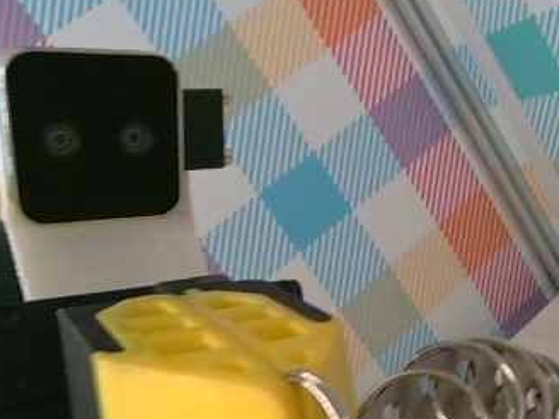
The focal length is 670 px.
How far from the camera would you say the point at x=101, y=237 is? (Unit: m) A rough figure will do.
It's 0.18 m away.
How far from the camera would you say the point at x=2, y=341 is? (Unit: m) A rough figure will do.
It's 0.16 m away.
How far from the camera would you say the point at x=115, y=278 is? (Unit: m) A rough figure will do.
It's 0.18 m away.
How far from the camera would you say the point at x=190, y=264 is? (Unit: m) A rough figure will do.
It's 0.19 m away.
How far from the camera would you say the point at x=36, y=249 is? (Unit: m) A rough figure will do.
It's 0.17 m away.
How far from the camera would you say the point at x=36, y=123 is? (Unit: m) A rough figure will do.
It's 0.16 m away.
